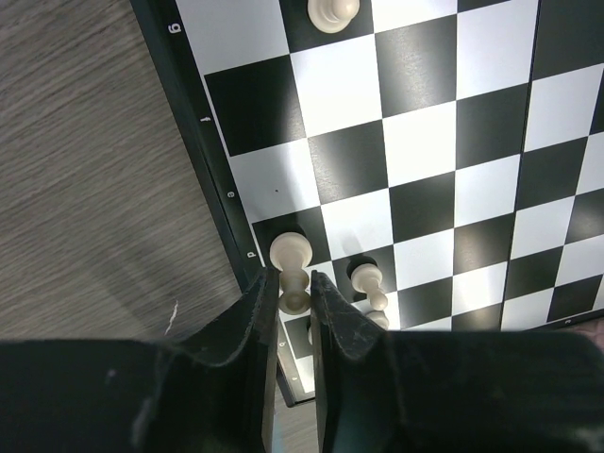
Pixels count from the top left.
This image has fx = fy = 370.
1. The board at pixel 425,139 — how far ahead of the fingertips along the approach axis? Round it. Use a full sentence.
Moving straight along its axis, the tool tip reaches the level of the board at pixel 425,139 after 5 cm.
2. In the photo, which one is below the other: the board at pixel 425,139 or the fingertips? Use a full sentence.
In the photo, the fingertips are below the board at pixel 425,139.
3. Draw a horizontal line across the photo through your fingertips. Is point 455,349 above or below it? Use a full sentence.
Point 455,349 appears below the fingertips in the photo.
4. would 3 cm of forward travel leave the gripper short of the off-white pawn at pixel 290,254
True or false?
False
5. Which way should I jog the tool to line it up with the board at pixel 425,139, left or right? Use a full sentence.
With respect to the fingers, the board at pixel 425,139 is located on the right.
